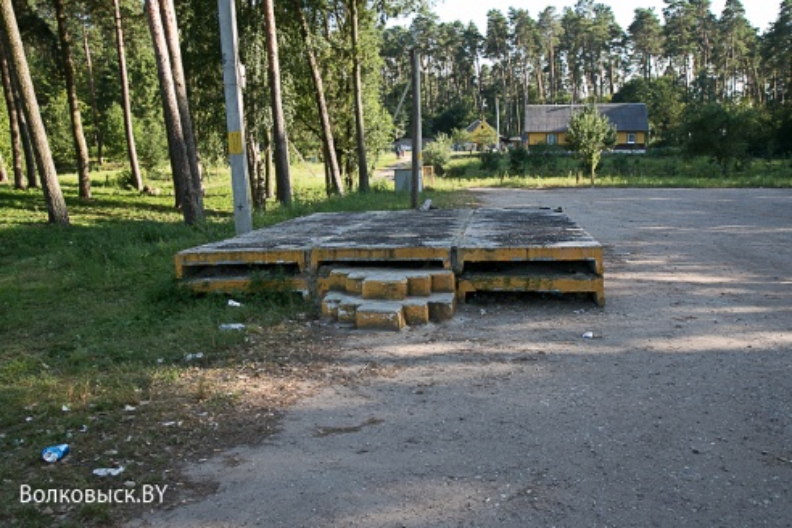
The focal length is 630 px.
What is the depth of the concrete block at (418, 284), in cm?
666.0
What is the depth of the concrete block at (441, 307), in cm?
647.7
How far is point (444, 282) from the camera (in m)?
6.828
